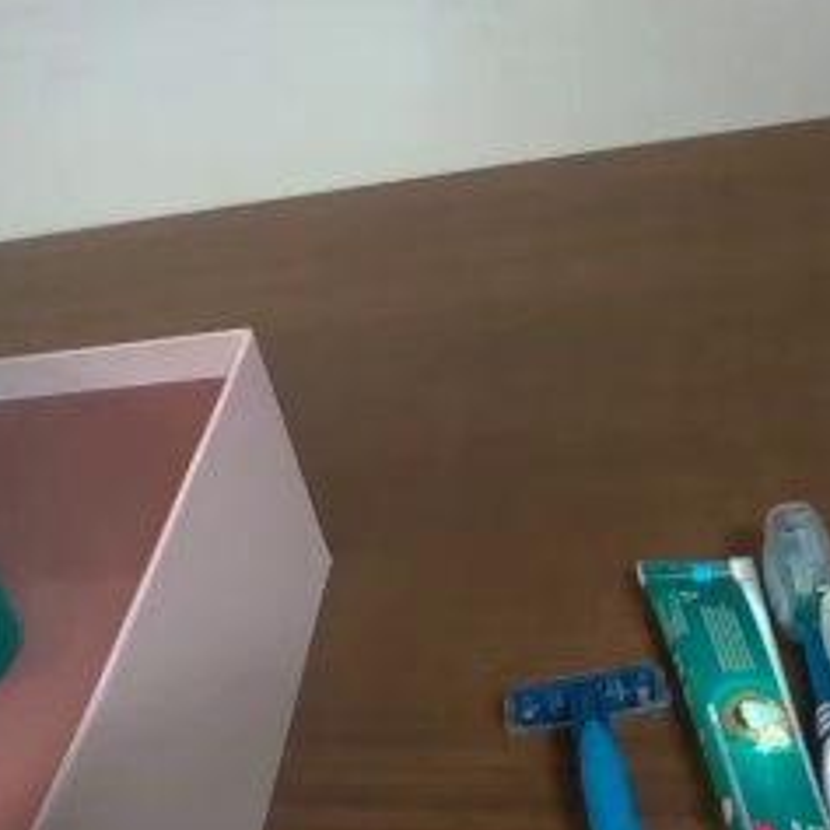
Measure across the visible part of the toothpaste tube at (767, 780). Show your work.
Actual size ≈ 2.1 cm
Edge pixels: (720, 796), (810, 767)
Size in pixels = sqrt((810 - 720)^2 + (796 - 767)^2) = 95 px
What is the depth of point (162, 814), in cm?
24.0
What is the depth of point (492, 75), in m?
0.60
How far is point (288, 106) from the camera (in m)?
0.62
